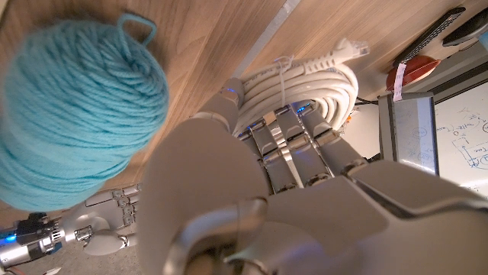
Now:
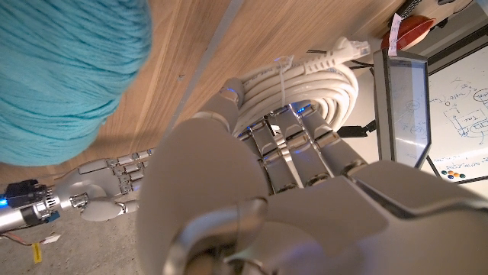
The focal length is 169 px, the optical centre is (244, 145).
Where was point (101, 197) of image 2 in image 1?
[105, 230]
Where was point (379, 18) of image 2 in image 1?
[386, 58]
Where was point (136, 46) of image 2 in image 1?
[153, 123]
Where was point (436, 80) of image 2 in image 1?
[443, 109]
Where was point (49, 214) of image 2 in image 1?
[53, 247]
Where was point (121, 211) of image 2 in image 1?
[123, 245]
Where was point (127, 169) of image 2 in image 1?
[131, 200]
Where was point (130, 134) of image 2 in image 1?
[138, 162]
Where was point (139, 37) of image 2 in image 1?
[156, 115]
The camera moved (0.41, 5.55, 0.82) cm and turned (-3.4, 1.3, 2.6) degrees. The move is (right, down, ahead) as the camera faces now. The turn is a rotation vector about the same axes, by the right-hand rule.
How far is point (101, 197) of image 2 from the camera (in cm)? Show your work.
Same point in image 1: (105, 230)
Lens distortion: small, but non-square pixels can throw off triangulation
Estimated depth ≈ 35.3 cm
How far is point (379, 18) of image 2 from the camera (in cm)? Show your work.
Same point in image 1: (386, 58)
Lens distortion: small, but non-square pixels can throw off triangulation
Estimated depth ≈ 49.4 cm
